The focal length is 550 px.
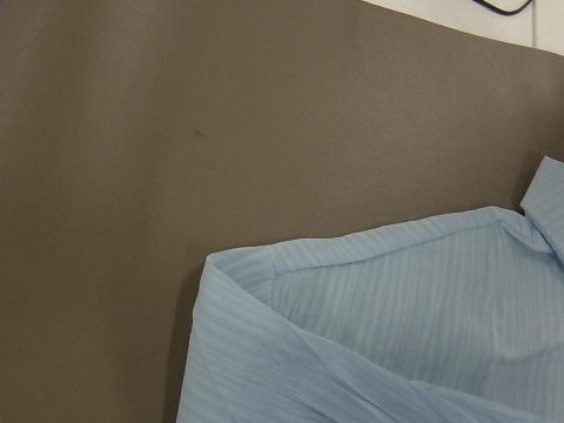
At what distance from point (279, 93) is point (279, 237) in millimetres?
84

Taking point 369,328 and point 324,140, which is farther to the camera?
point 324,140

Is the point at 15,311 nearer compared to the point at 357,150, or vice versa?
the point at 15,311

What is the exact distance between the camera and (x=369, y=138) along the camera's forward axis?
1.035 feet

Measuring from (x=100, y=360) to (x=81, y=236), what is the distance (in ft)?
0.19

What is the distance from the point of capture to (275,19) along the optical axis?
32.3 centimetres

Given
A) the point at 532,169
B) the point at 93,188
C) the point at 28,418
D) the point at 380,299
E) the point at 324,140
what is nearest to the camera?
the point at 28,418

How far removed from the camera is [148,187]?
10.66 inches

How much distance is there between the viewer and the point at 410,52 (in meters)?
0.34

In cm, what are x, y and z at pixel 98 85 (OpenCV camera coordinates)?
(-9.5, -6.6, 28.0)

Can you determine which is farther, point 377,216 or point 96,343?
point 377,216

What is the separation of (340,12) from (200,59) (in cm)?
9.5

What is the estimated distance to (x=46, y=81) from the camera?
273 millimetres

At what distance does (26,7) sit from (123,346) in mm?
184

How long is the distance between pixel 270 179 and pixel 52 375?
14.3 centimetres

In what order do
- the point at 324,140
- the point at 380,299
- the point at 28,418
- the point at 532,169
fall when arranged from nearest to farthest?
the point at 28,418
the point at 380,299
the point at 324,140
the point at 532,169

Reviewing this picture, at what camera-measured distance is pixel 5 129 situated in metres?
0.26

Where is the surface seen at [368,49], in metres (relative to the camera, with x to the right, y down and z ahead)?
(0.051, -0.097, 0.335)

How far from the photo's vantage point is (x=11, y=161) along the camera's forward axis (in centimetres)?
25.6

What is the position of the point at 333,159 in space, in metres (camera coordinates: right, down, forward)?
(0.028, -0.029, 0.305)

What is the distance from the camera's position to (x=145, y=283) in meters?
0.26

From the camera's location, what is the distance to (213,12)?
0.31 metres

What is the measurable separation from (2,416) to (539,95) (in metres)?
0.35
